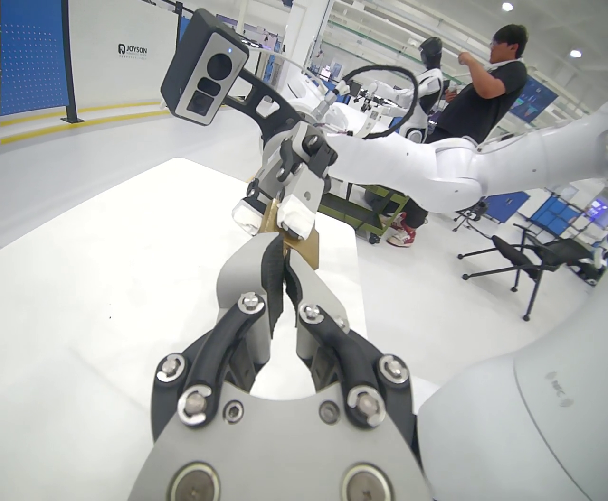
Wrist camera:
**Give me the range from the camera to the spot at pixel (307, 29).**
around 415.9 cm

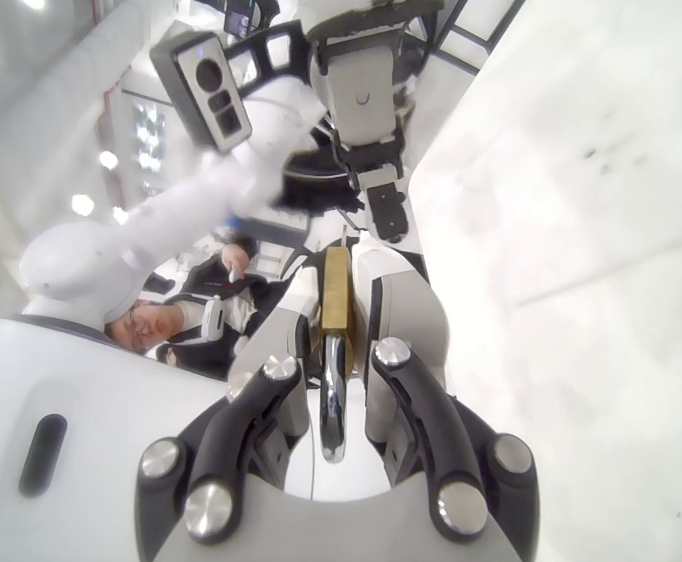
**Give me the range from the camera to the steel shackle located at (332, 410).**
around 9.6 cm

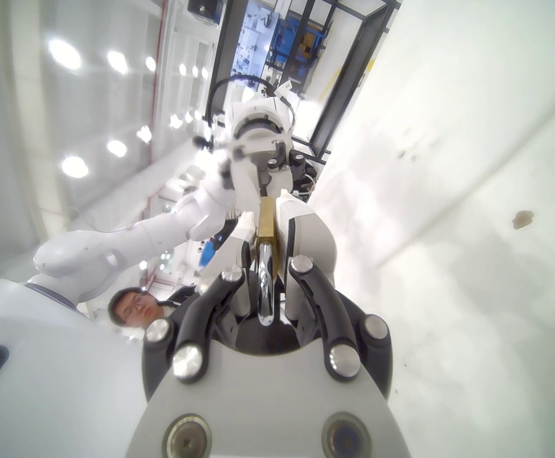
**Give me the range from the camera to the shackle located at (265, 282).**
around 10.3 cm

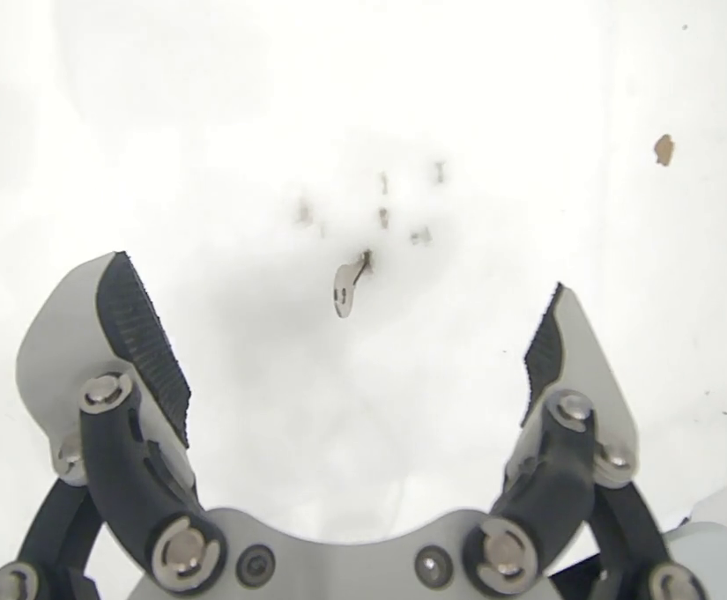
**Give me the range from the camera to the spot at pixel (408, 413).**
around 20.1 cm

